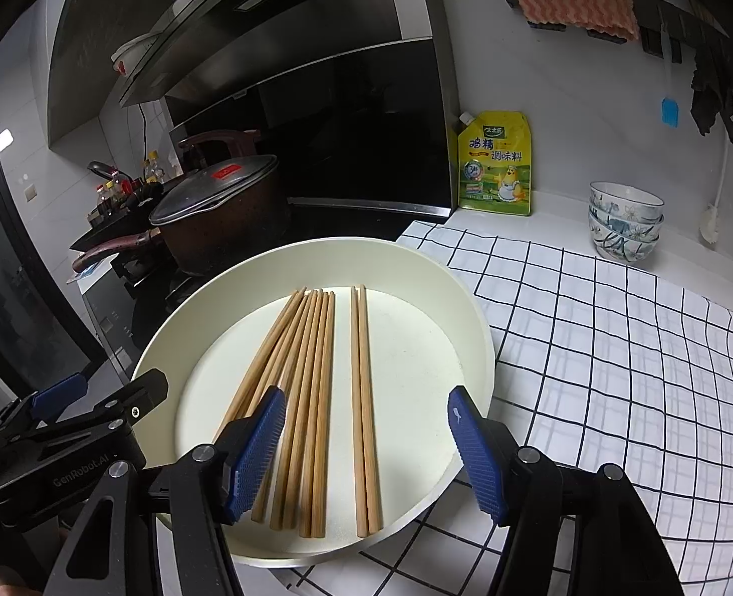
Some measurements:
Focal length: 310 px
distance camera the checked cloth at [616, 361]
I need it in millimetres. That's 222 millimeters.
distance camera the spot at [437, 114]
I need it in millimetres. That's 391 millimeters.
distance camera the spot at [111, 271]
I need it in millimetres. That's 686 millimeters.
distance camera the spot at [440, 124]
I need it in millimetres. That's 400 millimeters.
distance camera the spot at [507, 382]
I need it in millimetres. That's 238 millimeters.
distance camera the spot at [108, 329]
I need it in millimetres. That's 440 millimeters.
